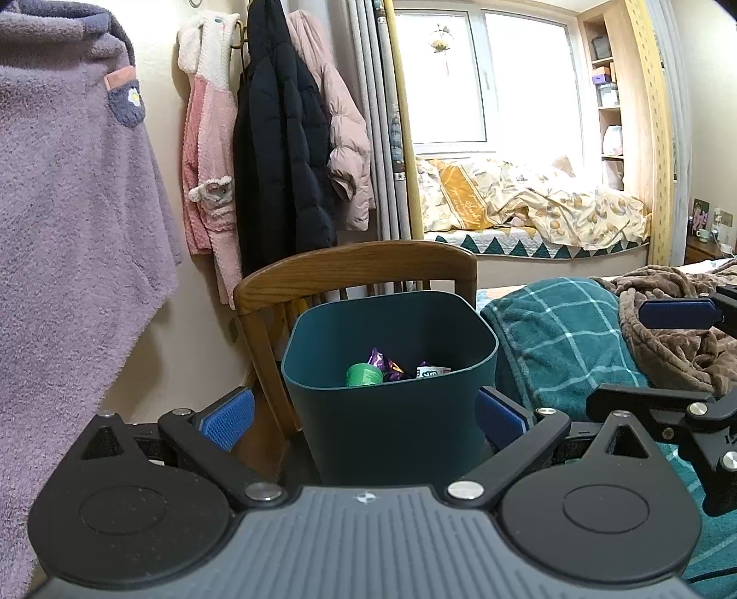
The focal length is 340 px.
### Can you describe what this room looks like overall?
It looks like a lived-in bedroom, with a dark teal bin standing by a wooden chair and a few small items inside the bin. Coats and fluffy garments hang on the left, and blankets are piled on the right. At the back, a bright window sits above a ledge covered with patterned bedding, next to wooden shelves.

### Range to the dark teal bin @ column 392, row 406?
28.2 cm

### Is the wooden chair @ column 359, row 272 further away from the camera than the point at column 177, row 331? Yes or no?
No

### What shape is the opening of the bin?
A rectangle with rounded corners

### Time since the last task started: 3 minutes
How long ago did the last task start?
3 minutes ago

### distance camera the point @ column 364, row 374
39.6 cm

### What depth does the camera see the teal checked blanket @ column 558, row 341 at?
52.7 cm

